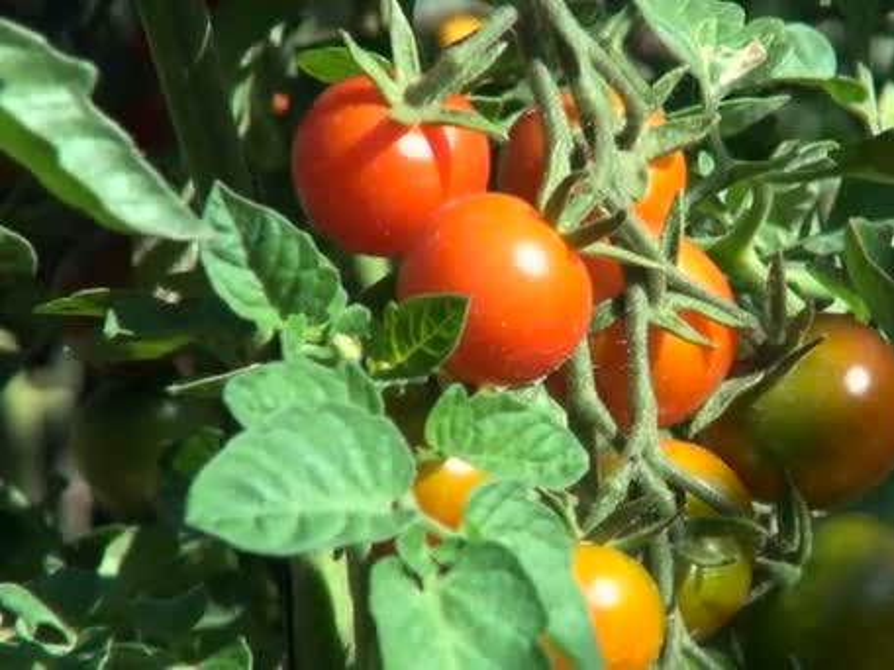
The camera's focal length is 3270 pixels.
Prompt: Of the red tomato at <379, 169> and point <26, 110>, which is a longer way from the camera?
Response: The red tomato at <379, 169>.

Prompt: When you look at this picture and think about how far things are from the camera, which would you say is nearer, point <461, 179> or the green leaf at <304, 482>?
Response: The green leaf at <304, 482>.

Prompt: What's the camera depth reading for point <626, 281> in inches?
Response: 19.9 in.

Prompt: Point <400, 167> — depth in inches?
Response: 19.8 in.

Prompt: Calculate the distance from point <26, 110> to the red tomato at <379, 169>. [inches]
Response: 3.8 in.

